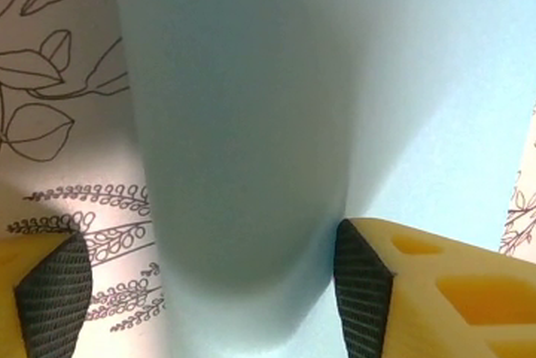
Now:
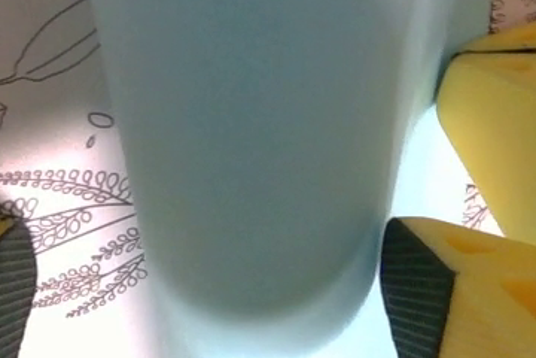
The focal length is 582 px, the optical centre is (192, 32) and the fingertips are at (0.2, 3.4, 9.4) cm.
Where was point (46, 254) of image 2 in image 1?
[99, 268]
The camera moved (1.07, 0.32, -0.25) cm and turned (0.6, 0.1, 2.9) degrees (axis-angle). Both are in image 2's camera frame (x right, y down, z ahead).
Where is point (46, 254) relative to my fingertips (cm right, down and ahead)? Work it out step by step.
In image 1: (99, 268)
Lens distortion: small
With the camera's turn undone = (99, 268) rotated by (-0.6, -0.1, -2.9) degrees = (110, 280)
Shift in x = 110 − 46 = 64 px
Pixels from centre = 110 − 192 = -82 px
Depth = (focal length × move right − pixels from centre × move ahead) / shift = (582 × 1.07 − (-82) × (-0.25)) / 64 = (622.74 − 20.5) / 64 = 602.24 / 64 = 9.4 cm
Right of the camera = (x − centre x) × depth / focal length = (46 − 192) × 9.4 / 582 = -2.4 cm
Down from the camera = (y − centre y) × depth / focal length = (254 − 32) × 9.4 / 582 = 3.6 cm
From the fingertips = (right, down, depth) − fingertips = (-2.4, 3.6, 9.4) − (0.2, 3.4, 9.4) = (-2.6, 0.2, 0.0) cm
Is that point where the fingertips would close? maybe
